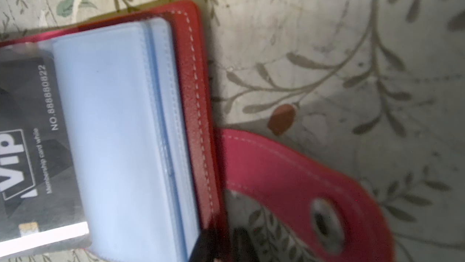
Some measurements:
Input: Which ways, and how much each, should the gripper shift so its fingertips land on the snap strap at x=296, y=191?
Output: Relative to the gripper's fingertips, the snap strap at x=296, y=191 is positioned 2.2 centimetres to the right, 2.9 centimetres up and 0.3 centimetres back.
